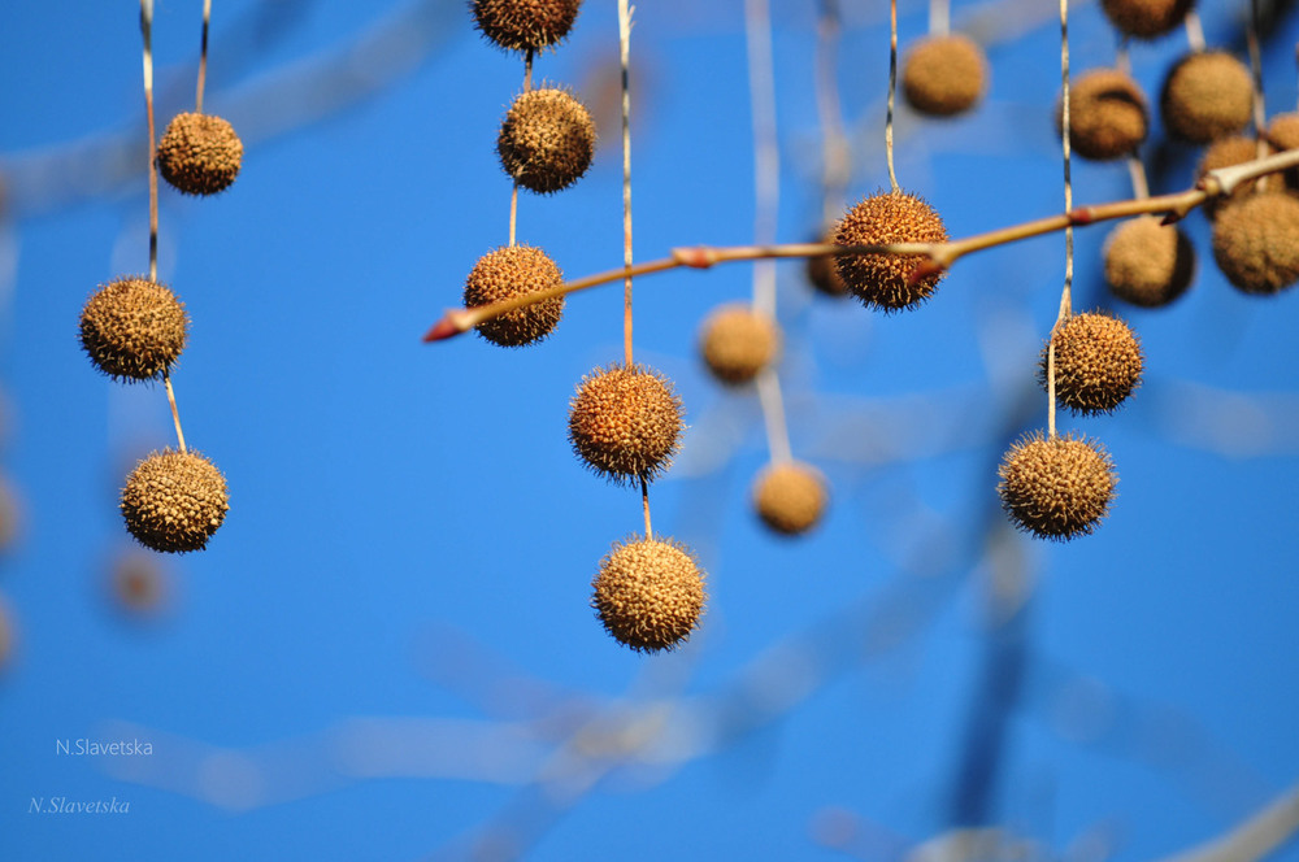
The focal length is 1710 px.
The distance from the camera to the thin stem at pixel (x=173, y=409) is 0.429 m.
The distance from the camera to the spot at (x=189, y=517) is 0.437 m.
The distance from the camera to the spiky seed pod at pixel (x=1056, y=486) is 0.407 m.
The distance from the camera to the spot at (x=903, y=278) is 0.397 m.
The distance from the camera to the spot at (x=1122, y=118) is 0.514 m.
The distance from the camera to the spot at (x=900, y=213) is 0.404 m.
